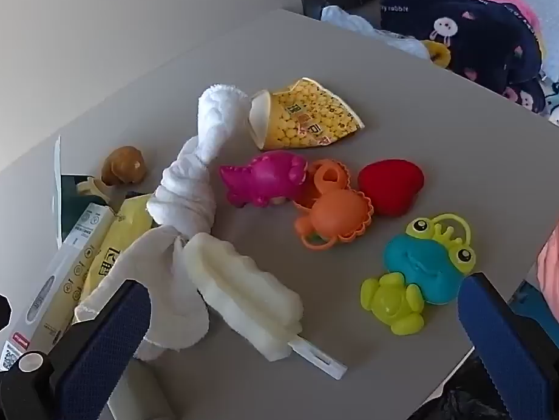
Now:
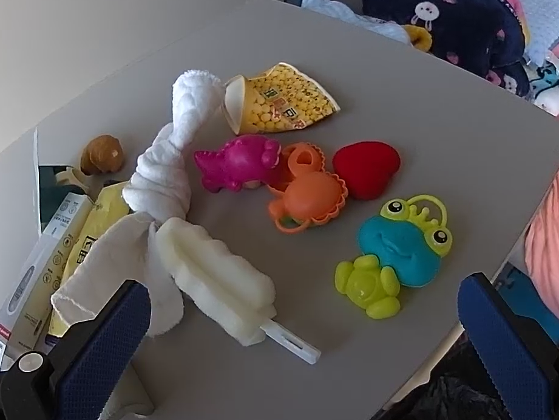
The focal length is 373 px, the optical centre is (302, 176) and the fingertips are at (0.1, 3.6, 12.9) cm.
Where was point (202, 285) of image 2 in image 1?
[231, 301]
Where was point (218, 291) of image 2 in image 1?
[246, 307]
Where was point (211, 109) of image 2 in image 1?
[237, 124]
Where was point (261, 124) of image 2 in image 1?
[286, 140]
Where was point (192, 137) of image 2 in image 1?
[218, 151]
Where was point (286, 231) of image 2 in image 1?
[313, 248]
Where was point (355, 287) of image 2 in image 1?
[380, 304]
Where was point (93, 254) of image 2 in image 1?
[118, 267]
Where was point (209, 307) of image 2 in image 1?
[238, 323]
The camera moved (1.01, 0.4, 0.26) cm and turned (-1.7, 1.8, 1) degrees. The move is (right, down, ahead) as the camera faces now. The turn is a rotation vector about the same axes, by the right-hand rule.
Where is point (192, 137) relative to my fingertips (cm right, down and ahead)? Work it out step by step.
Match in image 1: (218, 151)
Lens distortion: too large to triangulate
Depth by eye ≈ 25.7 cm
Right of the camera ≈ -7.9 cm
Down from the camera ≈ -2.8 cm
Offset = (right, down, depth) − fingertips = (-7.9, -2.8, 25.7) − (0.1, 3.6, 12.9) = (-8.0, -6.4, 12.8) cm
Would closing now pinch that exact spot? no
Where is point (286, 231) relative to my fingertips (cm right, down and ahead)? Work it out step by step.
Match in image 1: (313, 248)
Lens distortion: small
With the camera's turn undone = (313, 248) rotated by (1.7, -1.8, -1) degrees = (302, 236)
Shift in x = 302 − 286 = 16 px
Pixels from centre = 302 − 302 = 0 px
Depth = (focal length × move right − pixels from centre × move ahead) / shift = (373 × 1.01 − 0 × 0.26) / 16 = (376.73 − 0) / 16 = 376.73 / 16 = 23.5 cm
Right of the camera = (x − centre x) × depth / focal length = (286 − 302) × 23.5 / 373 = -1.0 cm
Down from the camera = (y − centre y) × depth / focal length = (231 − 176) × 23.5 / 373 = 3.5 cm
Offset = (right, down, depth) − fingertips = (-1.0, 3.5, 23.5) − (0.1, 3.6, 12.9) = (-1.1, -0.1, 10.6) cm
Would closing now pinch that exact spot? no
